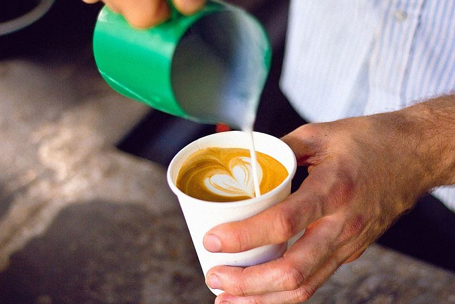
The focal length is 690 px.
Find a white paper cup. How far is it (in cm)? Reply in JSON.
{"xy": [235, 209], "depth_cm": 45.2}
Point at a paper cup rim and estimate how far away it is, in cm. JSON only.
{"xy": [234, 202], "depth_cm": 44.8}
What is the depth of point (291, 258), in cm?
46.5
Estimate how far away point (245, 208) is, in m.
0.453
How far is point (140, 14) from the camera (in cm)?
41.2
